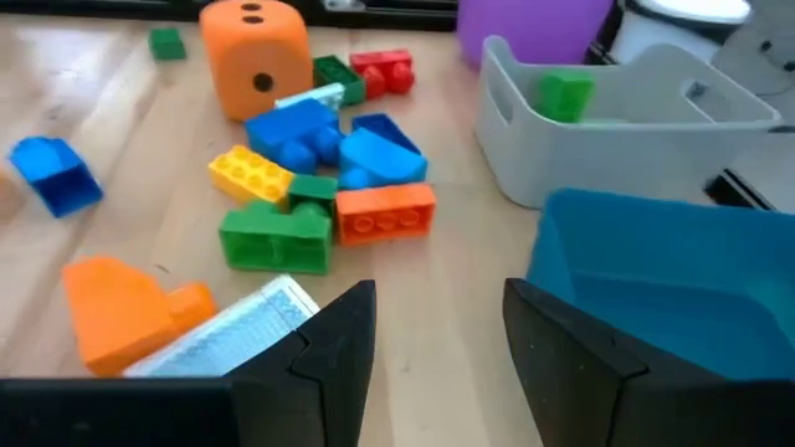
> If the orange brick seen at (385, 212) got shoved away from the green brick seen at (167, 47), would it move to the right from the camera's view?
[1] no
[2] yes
[2]
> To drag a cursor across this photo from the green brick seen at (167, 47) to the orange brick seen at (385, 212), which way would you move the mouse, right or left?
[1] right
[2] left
[1]
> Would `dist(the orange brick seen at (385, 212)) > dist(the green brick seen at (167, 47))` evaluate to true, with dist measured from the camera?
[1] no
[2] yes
[1]
